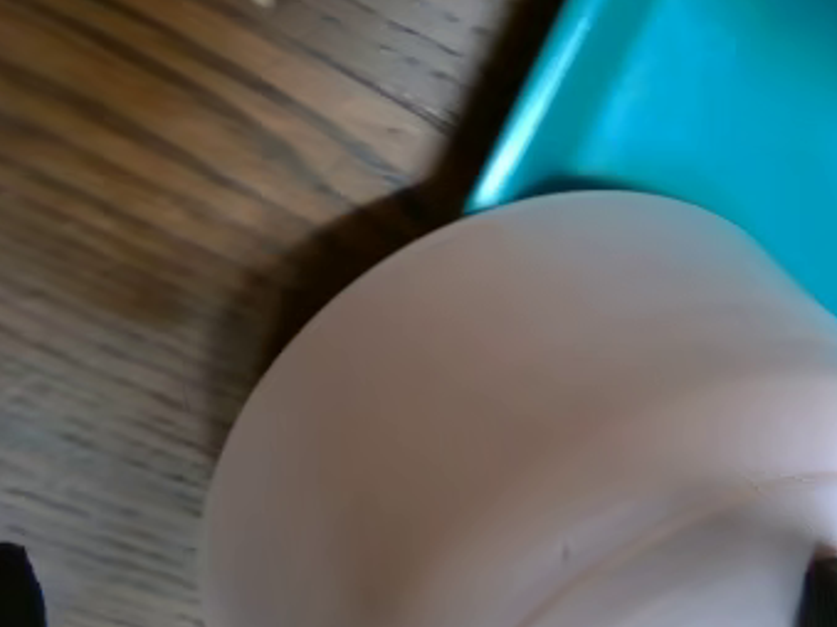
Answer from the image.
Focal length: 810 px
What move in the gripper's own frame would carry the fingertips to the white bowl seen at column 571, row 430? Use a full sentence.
Expressed in the hand's own frame, the displacement to the white bowl seen at column 571, row 430 is 1.6 centimeters to the right, 2.5 centimeters up and 0.4 centimeters back.
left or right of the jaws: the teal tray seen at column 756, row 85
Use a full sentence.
Relative to my fingers, the teal tray is on my right.
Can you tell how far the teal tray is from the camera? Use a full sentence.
The teal tray is at a depth of 13.0 centimeters.
